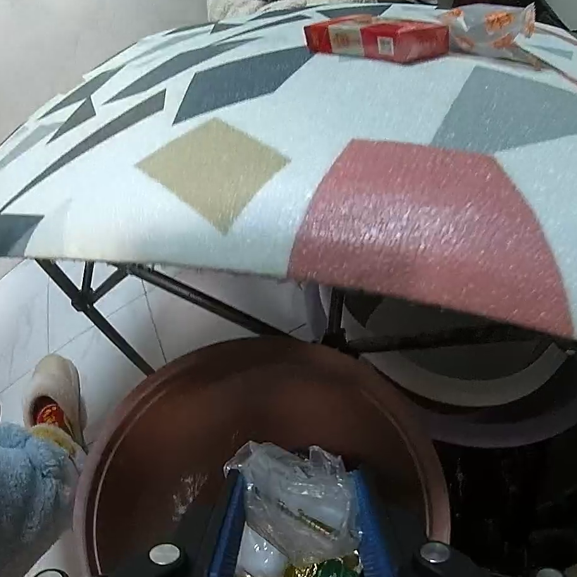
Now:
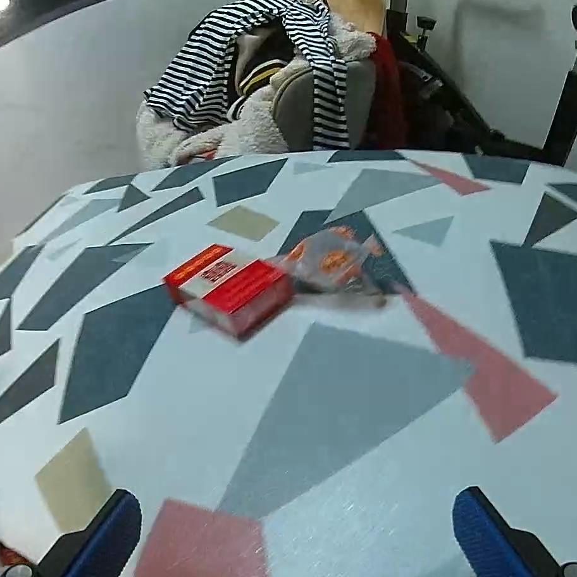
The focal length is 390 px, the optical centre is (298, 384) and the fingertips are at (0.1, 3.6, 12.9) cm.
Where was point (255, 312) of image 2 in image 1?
[418, 46]
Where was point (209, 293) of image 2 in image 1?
[365, 27]
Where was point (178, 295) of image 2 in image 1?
[323, 38]
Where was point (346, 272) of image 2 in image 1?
[503, 37]
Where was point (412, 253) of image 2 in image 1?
[549, 56]
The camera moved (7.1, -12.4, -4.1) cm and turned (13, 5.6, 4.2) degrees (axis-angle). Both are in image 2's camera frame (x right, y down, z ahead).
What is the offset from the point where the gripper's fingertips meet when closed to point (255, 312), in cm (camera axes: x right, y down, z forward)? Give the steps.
Match in image 1: (418, 46)
Lens distortion: too large to triangulate
Estimated depth ≈ 25.6 cm
Right of the camera = (x − centre x) × depth / focal length = (255 − 298) × 25.6 / 390 = -2.8 cm
Down from the camera = (y − centre y) × depth / focal length = (312 − 384) × 25.6 / 390 = -4.7 cm
Offset = (right, down, depth) − fingertips = (-2.8, -4.7, 25.6) − (0.1, 3.6, 12.9) = (-2.9, -8.3, 12.7) cm
Would the fingertips close on that exact spot? no
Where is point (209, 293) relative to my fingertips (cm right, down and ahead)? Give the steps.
Match in image 1: (365, 27)
Lens distortion: too large to triangulate
Estimated depth ≈ 25.8 cm
Right of the camera ≈ -6.2 cm
Down from the camera ≈ -6.3 cm
Offset = (right, down, depth) − fingertips = (-6.2, -6.3, 25.8) − (0.1, 3.6, 12.9) = (-6.3, -9.9, 12.9) cm
Would the fingertips close on that exact spot? no
